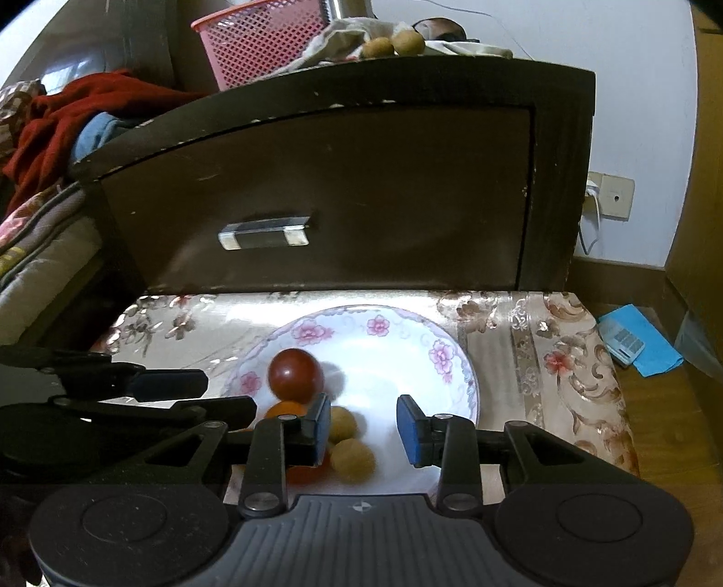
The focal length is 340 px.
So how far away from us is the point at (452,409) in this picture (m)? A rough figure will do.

0.19

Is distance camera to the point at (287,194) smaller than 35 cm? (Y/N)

Y

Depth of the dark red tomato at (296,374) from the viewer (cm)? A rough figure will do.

22

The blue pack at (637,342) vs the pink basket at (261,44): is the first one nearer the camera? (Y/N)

N

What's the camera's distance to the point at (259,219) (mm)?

291

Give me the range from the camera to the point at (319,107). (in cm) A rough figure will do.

22

